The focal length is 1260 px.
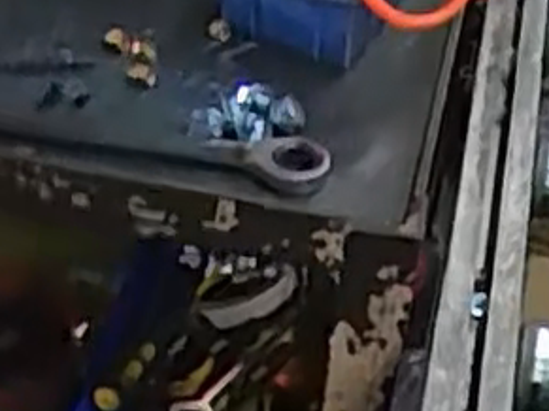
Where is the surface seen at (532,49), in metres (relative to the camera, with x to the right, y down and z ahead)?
(0.156, -0.094, 0.754)

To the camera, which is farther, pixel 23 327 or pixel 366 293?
pixel 23 327

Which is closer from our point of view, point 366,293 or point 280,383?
point 366,293

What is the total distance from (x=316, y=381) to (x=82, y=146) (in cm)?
39.8

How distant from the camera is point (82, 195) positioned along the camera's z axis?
25.76 inches

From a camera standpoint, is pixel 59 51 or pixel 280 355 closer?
pixel 59 51

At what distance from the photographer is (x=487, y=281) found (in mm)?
641

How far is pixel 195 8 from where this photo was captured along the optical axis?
75.1cm

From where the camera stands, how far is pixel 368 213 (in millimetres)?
649

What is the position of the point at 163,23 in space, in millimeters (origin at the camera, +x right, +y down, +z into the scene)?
(-67, -110, 758)

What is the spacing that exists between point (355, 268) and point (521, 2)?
0.283 metres

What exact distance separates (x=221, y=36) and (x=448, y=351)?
0.258 meters

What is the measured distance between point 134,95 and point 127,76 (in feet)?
0.051

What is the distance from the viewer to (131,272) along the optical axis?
1.099 metres

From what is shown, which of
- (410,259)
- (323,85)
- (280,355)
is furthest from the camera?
(280,355)

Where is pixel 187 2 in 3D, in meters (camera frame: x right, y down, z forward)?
(-0.052, -0.121, 0.751)

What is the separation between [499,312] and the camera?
0.604 meters

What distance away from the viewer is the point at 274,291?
1051 millimetres

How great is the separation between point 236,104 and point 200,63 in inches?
3.47

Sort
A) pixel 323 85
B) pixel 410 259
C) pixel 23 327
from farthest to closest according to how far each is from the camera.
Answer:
pixel 23 327, pixel 323 85, pixel 410 259

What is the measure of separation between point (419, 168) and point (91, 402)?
365 mm

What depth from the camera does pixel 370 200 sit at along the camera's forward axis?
2.171ft

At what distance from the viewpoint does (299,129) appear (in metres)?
0.687
